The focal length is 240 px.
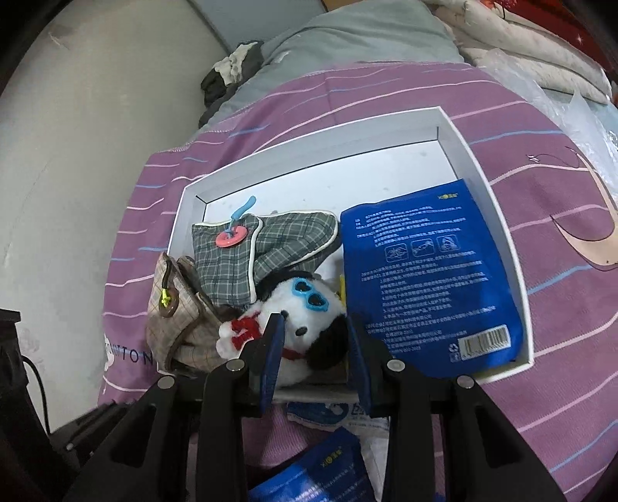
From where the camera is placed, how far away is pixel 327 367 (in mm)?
116

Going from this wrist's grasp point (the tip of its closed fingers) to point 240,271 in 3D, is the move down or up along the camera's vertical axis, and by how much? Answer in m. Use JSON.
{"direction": "up", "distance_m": 0.029}

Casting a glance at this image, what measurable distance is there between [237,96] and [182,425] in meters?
0.546

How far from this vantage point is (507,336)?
8.5 centimetres

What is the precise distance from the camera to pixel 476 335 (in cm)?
9.4

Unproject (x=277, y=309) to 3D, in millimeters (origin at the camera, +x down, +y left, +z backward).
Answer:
(26, 20, -123)

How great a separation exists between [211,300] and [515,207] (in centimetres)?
22.5

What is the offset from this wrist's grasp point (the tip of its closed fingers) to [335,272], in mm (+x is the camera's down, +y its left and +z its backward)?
(-28, -13, -35)

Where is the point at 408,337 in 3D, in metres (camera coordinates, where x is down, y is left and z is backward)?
(0.039, -0.048, -0.109)

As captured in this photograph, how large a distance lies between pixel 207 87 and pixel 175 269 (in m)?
0.722

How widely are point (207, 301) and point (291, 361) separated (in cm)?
8.1

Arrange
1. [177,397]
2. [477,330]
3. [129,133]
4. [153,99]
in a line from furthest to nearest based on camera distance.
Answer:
[153,99] → [129,133] → [477,330] → [177,397]

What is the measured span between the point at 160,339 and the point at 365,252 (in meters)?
0.163

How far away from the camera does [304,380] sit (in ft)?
0.405

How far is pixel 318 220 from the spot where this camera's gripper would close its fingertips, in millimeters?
67

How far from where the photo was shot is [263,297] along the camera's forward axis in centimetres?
14.0

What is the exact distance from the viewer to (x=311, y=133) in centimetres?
17.8

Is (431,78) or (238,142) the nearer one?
(431,78)

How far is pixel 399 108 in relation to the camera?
0.563 feet

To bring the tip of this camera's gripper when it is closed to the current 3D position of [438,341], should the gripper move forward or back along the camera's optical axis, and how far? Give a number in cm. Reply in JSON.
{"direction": "back", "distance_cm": 2.7}

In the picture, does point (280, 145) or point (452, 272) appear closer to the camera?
point (452, 272)

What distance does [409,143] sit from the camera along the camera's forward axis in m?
0.181

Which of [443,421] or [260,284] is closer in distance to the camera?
[443,421]

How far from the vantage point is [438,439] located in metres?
0.093

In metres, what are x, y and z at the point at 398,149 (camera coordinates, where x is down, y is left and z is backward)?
(-0.097, -0.074, -0.183)

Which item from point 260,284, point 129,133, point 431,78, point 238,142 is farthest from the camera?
point 129,133

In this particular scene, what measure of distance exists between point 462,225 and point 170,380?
0.169m
